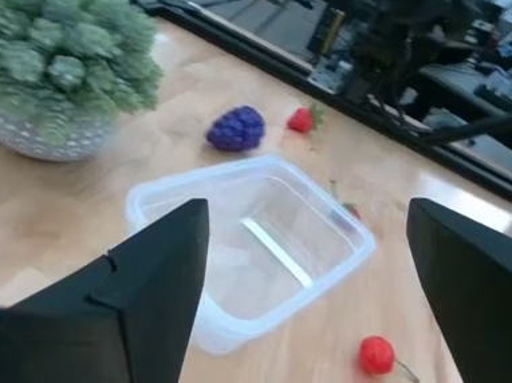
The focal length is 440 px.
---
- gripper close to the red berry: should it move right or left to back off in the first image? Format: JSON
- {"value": "left"}
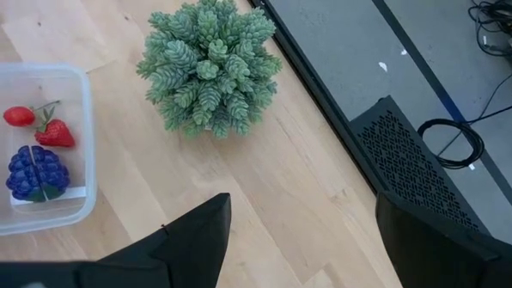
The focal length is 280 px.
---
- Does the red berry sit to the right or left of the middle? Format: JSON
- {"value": "left"}
